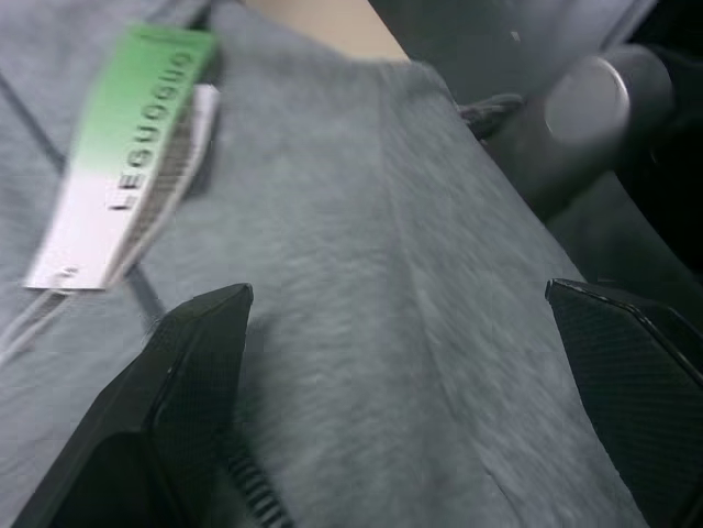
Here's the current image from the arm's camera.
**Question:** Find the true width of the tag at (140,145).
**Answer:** ~3.8 cm

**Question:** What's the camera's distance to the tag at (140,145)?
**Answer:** ~13.3 cm

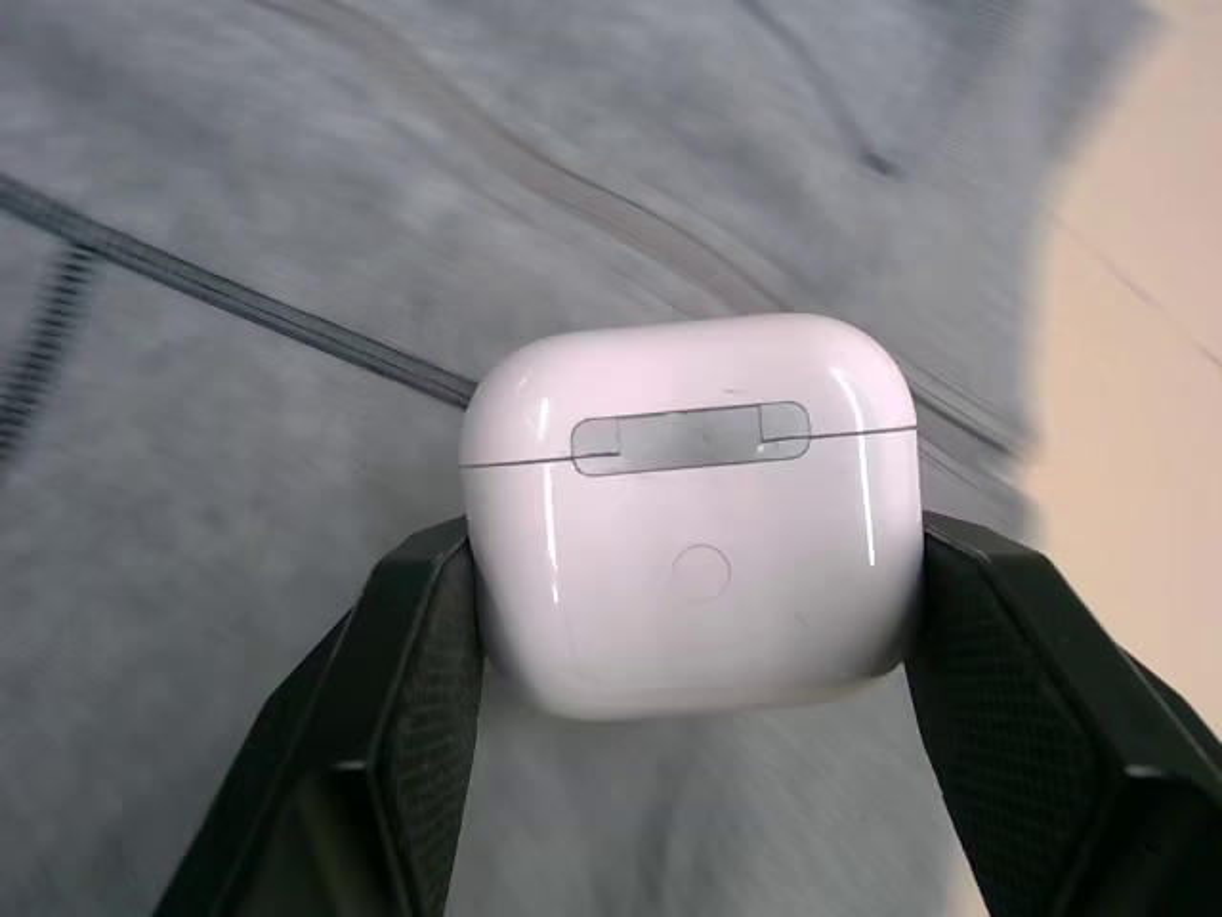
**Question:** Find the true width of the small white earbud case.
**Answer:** ~5.1 cm

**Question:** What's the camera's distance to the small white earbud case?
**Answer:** ~8.3 cm

